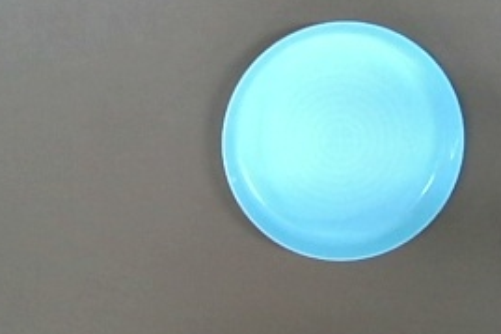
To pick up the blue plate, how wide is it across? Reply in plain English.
Approximately 7.3 in.

